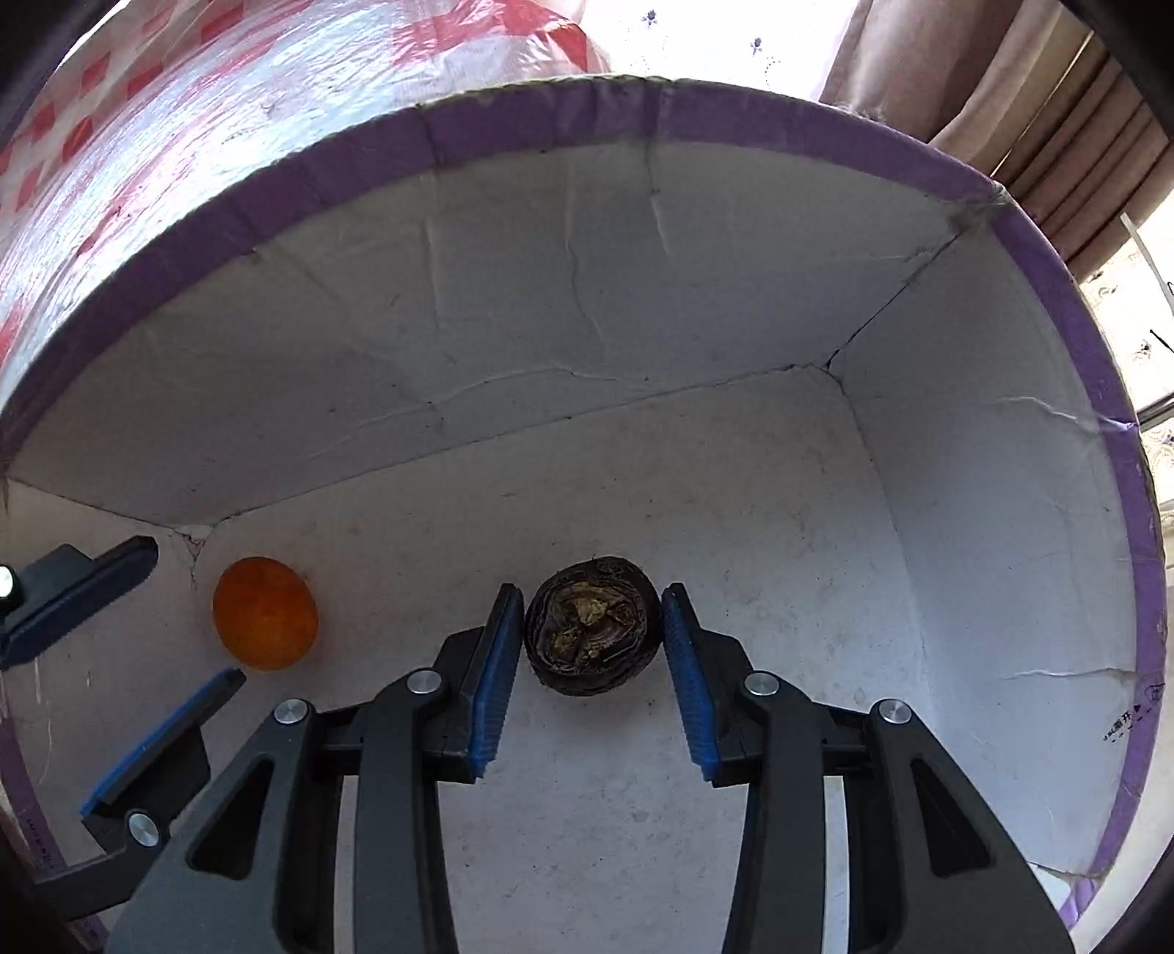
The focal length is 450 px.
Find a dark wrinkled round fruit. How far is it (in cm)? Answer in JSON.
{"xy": [593, 626], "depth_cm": 10.8}
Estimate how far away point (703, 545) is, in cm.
15.0
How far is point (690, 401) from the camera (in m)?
0.162
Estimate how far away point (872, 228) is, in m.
0.088
